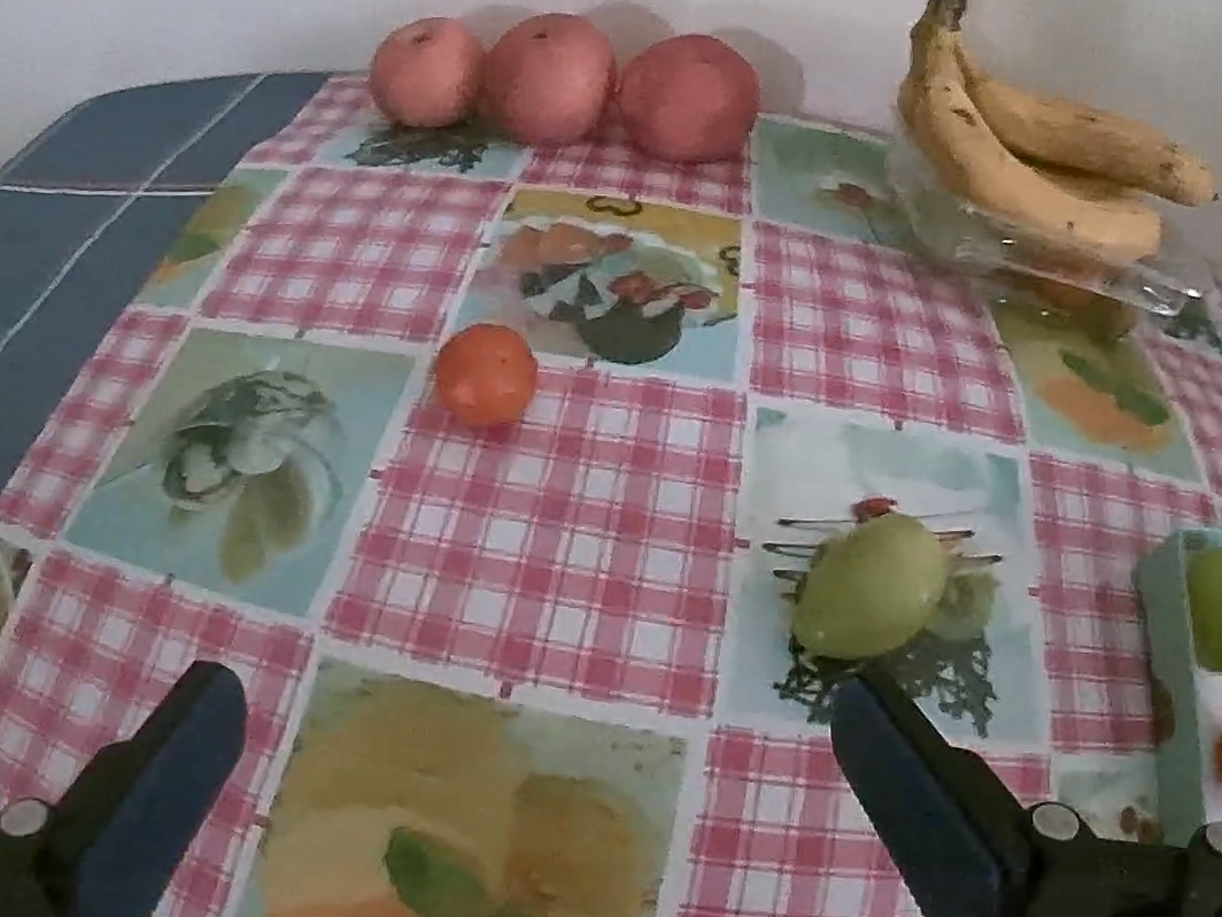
From the camera's angle, does the green fruit near column 872, row 584 head right if it's pushed away from the orange fruit near column 484, row 374?
A. no
B. yes
B
When swapping the green fruit near column 872, row 584 and the orange fruit near column 484, row 374, which object travels toward the right of the frame: the orange fruit near column 484, row 374 or the green fruit near column 872, row 584?
A. the orange fruit
B. the green fruit
A
A curtain is raised over the photo from its bottom edge. Which of the orange fruit near column 484, row 374 or the green fruit near column 872, row 584 gets covered first?
A. the orange fruit
B. the green fruit
B
